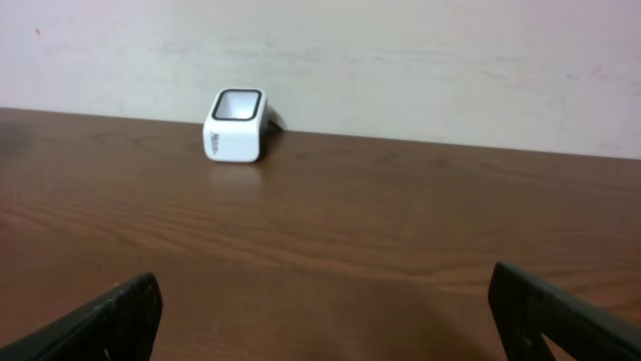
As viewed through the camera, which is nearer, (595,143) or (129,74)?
(595,143)

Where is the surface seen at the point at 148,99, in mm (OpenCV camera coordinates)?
(-334, -157, 640)

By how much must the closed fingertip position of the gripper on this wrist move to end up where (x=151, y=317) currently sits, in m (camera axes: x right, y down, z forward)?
(-0.047, 0.004, -0.004)

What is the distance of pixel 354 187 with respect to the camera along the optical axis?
44.7 cm

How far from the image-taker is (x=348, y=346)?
25.0cm

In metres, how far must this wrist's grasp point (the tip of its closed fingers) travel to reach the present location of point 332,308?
0.200

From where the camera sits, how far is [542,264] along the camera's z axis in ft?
1.060

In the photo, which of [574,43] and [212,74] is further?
[212,74]

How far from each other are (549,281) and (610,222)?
155mm

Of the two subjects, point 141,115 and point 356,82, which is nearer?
point 356,82

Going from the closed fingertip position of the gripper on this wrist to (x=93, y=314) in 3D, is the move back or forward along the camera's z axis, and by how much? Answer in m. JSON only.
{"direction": "back", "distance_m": 0.026}

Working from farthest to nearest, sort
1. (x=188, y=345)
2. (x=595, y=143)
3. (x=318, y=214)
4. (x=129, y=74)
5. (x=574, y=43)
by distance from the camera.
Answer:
1. (x=129, y=74)
2. (x=595, y=143)
3. (x=574, y=43)
4. (x=318, y=214)
5. (x=188, y=345)

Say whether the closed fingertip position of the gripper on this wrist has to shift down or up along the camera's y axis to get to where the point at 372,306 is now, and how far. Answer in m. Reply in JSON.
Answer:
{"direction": "down", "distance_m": 0.076}

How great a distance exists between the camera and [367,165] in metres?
0.498

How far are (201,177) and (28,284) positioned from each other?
0.219 metres

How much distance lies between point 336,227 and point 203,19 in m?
0.423

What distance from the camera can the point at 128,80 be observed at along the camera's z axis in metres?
0.626

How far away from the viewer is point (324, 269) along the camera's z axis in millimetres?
318

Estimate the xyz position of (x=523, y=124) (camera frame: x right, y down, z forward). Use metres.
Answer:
(0.340, -0.090, 0.533)

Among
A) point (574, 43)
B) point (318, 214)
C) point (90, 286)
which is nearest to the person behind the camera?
point (90, 286)

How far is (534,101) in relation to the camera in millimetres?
513

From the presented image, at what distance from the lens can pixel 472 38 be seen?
485 millimetres

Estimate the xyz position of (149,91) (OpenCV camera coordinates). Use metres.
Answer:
(-0.327, -0.170, 0.630)

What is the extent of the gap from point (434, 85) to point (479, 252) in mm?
299

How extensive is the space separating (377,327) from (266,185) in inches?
9.70

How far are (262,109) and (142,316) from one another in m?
0.445

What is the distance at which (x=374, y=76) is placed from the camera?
0.539 metres
